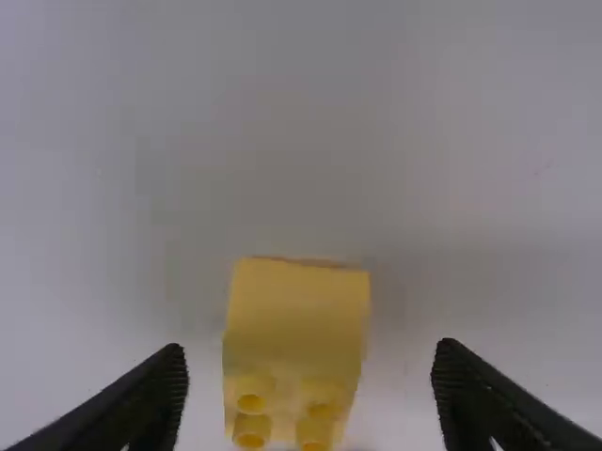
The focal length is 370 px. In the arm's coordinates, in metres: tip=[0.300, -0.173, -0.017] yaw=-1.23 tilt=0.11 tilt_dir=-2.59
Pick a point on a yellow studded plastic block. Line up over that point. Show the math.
Yellow studded plastic block: pixel (295, 324)
Going straight down, the gripper lands at: (310, 362)
Offset right in the image ≈ -0.003 m
Offset up in the image ≈ 0.018 m
Image right, in the arm's axes = (cos(yaw), sin(yaw)) = (cos(-1.23), sin(-1.23)) = (0.334, -0.942)
Image up, in the arm's axes = (-sin(yaw), cos(yaw)) = (0.942, 0.334)
Move = offset right × image right + offset up × image up = -0.003 × (0.334, -0.942) + 0.018 × (0.942, 0.334) = (0.016, 0.009) m
Target = tip + move = (0.300, -0.173) + (0.016, 0.009) = (0.316, -0.164) m
Length of the move = √(0.016² + 0.009²) = 0.018 m
Already lined up (within 0.02 m)? 0.018 < 0.02, so yes
